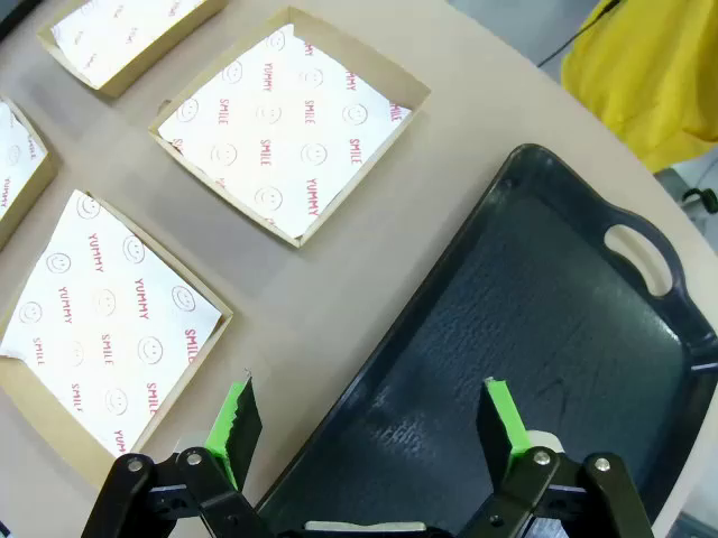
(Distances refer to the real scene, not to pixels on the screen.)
<question>If I drew a straight line from the spot at (199, 139) to the spot at (407, 372), how long would it be?</question>
<answer>about 208 millimeters</answer>
<question>Estimate depth: the spot at (357, 345).</question>
<answer>about 252 millimeters</answer>
<question>Quick one: depth of the spot at (431, 215)?</question>
<answer>about 273 millimeters</answer>
<question>Calculate the distance from the spot at (357, 345) to the spot at (166, 405).</question>
<answer>about 129 millimeters</answer>
<question>what's the real distance the spot at (158, 133) to the spot at (431, 215)</question>
<answer>about 192 millimeters</answer>
<question>does the spot at (166, 405) sit further than 95 millimeters away from the lens</question>
<answer>yes</answer>
<question>Quick one: depth of the spot at (199, 139)?</question>
<answer>about 252 millimeters</answer>
